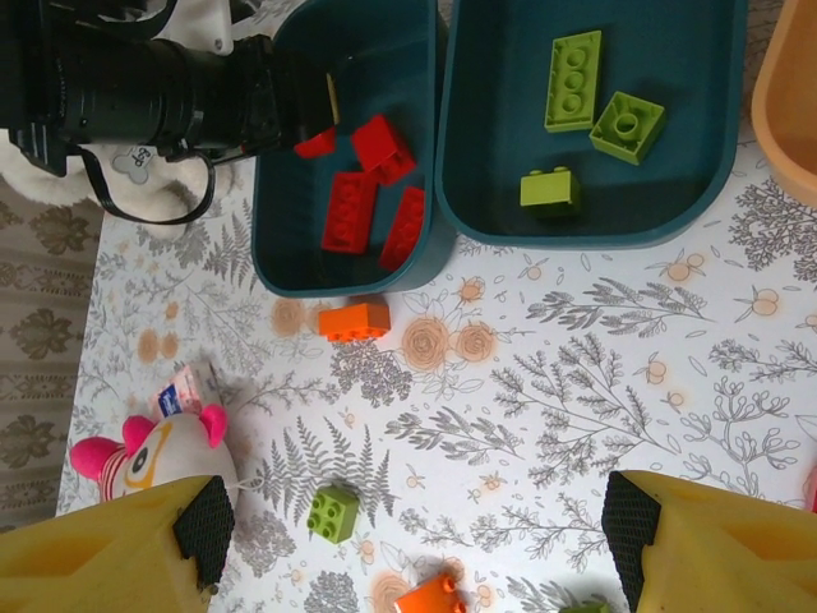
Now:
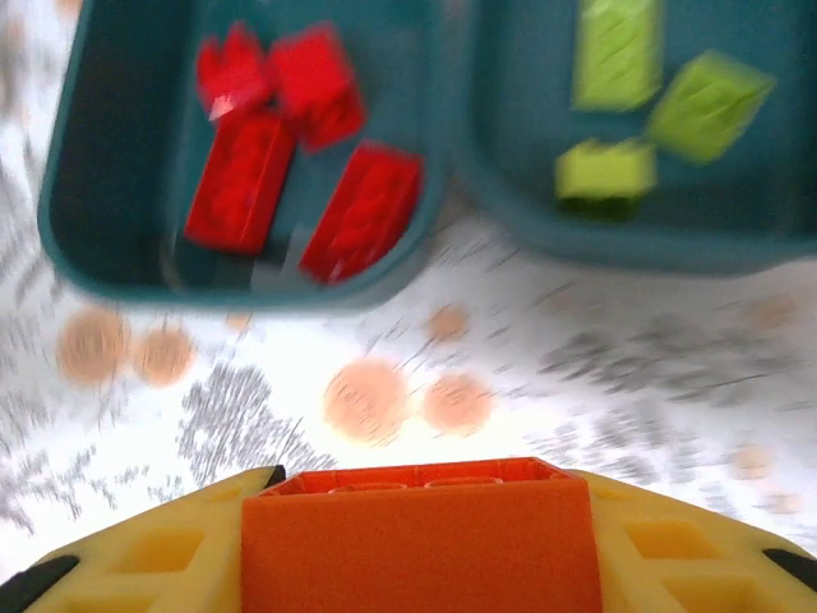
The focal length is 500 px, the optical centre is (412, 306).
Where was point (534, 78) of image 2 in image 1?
[523, 112]
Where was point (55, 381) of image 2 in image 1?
[272, 335]
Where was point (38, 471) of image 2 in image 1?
[270, 383]
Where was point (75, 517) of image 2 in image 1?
[288, 406]
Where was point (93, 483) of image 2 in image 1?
[294, 388]
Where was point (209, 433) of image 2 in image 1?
[347, 361]
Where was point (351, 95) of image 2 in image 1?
[402, 151]
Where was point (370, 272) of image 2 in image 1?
[398, 271]
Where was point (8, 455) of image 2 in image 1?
[256, 374]
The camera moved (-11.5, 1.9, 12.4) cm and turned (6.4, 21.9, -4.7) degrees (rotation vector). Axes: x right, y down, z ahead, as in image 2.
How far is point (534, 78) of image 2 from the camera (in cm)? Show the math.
Same point in image 1: (523, 112)
Lens distortion: small
Without the rotation = (523, 112) rotated by (-6.4, -21.9, 4.7) degrees = (342, 178)
Parallax in x = 342 - 534 = -192 px
Pixels from centre = 342 - 412 = -70 px
Depth = (focal length × move right - pixels from centre × move ahead) / parallax = (500 × (-11.5) - (-70) × 12.4) / (-192) = (-5750 - (-868)) / (-192) = -4882 / (-192) = 25.4 cm
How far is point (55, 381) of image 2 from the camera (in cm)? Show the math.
Same point in image 1: (272, 335)
Lens distortion: small
Without the rotation = (272, 335) rotated by (-6.4, -21.9, 4.7) degrees = (19, 381)
Parallax in x = 19 - 55 = -36 px
Pixels from centre = 19 - 412 = -393 px
Depth = (focal length × move right - pixels from centre × move ahead) / parallax = (500 × (-11.5) - (-393) × 12.4) / (-36) = (-5750 - (-4873.2)) / (-36) = -876.8 / (-36) = 24.4 cm
